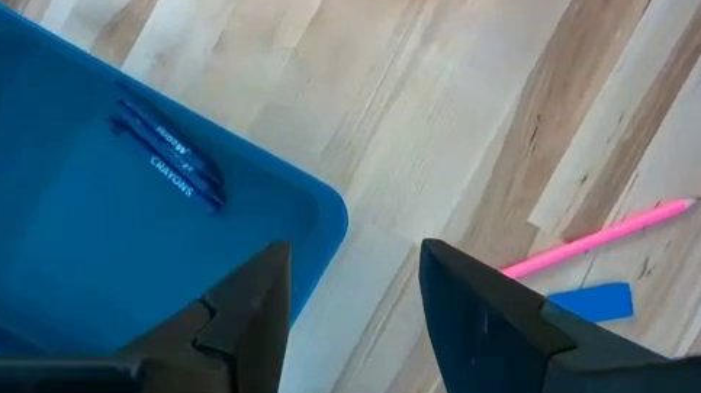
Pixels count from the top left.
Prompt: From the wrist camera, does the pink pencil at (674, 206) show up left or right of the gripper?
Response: Hmm, right.

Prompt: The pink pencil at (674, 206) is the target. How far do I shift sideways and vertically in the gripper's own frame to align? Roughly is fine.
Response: It's 0.21m right and 0.06m down in the gripper's frame.

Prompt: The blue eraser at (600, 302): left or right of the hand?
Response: Right!

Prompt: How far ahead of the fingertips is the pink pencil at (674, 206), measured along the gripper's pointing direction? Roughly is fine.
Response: 0.18m or so.

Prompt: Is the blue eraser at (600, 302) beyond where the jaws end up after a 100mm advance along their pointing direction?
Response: yes

